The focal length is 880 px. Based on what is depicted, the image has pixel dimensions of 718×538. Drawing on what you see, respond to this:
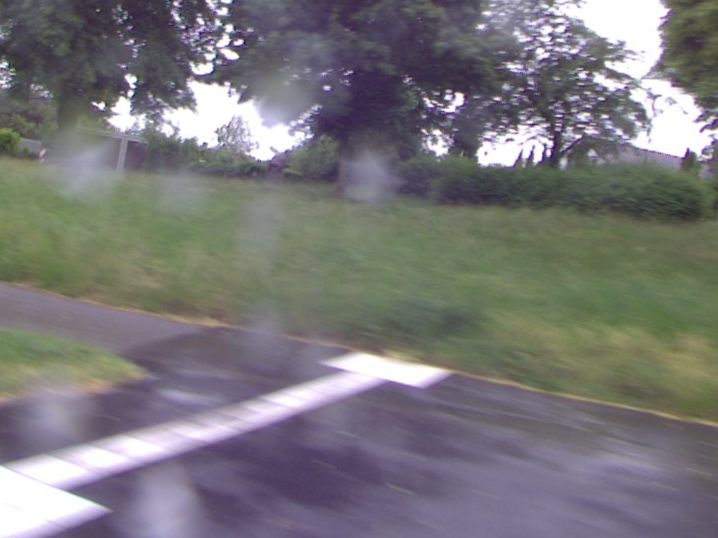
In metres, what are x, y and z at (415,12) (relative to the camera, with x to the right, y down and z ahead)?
(1.16, -5.08, 17.82)

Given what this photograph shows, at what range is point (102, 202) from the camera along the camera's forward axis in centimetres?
1253

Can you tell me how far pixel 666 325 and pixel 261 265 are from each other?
4211mm

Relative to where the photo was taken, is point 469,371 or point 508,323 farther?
point 508,323

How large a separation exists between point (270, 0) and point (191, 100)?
9.84m

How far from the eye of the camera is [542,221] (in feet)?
57.1

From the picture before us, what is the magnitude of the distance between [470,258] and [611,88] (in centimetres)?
1659

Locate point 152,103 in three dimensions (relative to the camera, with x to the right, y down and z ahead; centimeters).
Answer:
(-629, -484, 2590)

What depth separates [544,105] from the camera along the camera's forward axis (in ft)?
77.3

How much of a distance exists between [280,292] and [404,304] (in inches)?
51.6

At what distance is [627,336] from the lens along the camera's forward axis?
8.73 meters

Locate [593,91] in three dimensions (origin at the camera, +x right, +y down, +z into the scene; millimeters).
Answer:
(6314, -4657, 24032)

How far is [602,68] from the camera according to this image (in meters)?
23.5

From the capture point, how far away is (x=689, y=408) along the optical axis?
7776 millimetres

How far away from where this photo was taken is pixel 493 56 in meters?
18.9

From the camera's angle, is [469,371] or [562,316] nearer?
[469,371]

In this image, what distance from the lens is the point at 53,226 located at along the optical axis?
1052cm

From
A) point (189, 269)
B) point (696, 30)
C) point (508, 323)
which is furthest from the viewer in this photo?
point (696, 30)

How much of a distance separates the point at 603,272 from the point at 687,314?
3.29 m

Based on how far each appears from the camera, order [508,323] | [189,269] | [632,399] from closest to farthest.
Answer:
1. [632,399]
2. [508,323]
3. [189,269]

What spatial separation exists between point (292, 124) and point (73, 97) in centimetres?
695

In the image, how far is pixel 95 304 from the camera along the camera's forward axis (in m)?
9.32

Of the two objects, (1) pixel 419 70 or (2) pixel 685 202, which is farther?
(1) pixel 419 70
